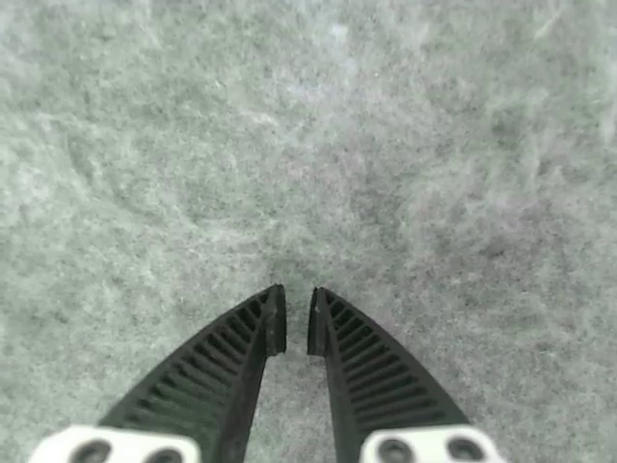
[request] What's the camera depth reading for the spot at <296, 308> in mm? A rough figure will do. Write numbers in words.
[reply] One hundred thirty millimetres.
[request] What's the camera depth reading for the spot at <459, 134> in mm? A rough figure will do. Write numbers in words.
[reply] One hundred thirty-two millimetres.
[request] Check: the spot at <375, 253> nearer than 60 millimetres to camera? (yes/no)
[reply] No.
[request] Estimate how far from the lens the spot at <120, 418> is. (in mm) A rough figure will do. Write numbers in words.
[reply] Seventy-eight millimetres.
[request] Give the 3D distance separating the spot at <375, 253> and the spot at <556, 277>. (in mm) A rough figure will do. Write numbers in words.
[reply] Fifty-nine millimetres.
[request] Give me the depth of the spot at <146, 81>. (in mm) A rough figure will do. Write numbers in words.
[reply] One hundred twenty-two millimetres.
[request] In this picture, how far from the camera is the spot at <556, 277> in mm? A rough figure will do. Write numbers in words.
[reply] One hundred thirty-eight millimetres.
